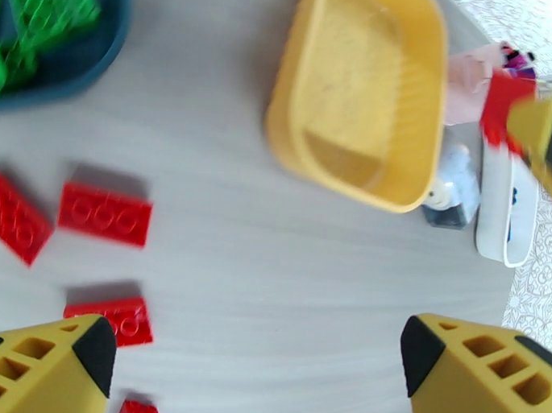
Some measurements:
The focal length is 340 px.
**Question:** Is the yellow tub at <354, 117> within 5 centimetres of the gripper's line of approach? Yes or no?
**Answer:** no

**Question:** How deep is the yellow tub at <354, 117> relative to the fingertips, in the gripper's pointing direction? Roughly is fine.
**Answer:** approximately 25 centimetres

